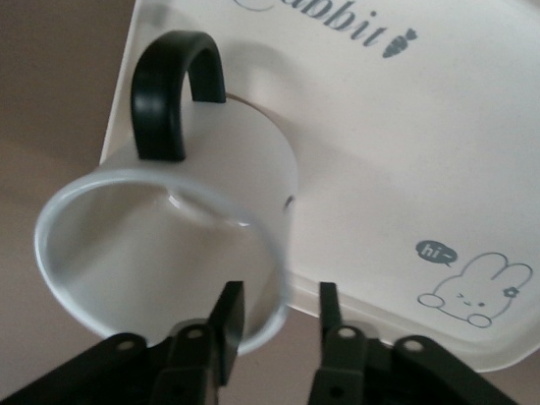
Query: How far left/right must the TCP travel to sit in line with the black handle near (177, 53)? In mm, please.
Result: Roughly 30 mm left.
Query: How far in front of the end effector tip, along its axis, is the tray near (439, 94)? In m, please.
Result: 0.028 m along the approach axis.
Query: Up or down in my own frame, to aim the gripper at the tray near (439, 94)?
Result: Go up.
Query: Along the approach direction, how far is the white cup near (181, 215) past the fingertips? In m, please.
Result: The white cup near (181, 215): 0.060 m.
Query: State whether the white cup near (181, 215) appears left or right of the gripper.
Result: From what I can see, left.
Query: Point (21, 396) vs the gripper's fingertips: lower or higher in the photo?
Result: Point (21, 396) is lower in the photo.
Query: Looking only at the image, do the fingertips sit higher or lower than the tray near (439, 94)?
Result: In the image, the fingertips appear lower than the tray near (439, 94).
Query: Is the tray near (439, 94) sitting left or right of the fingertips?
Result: That's right.
